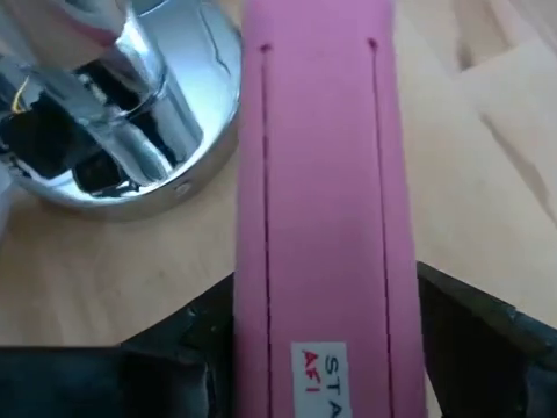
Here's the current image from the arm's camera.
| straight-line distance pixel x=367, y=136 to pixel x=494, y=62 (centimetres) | 8.3 |
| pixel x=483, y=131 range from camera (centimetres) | 12.0 |
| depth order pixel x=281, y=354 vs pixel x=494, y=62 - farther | pixel x=494, y=62 |
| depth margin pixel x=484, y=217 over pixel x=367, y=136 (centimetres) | 3.2 |
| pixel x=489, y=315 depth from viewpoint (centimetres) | 6.8 |
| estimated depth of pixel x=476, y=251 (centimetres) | 10.8 |
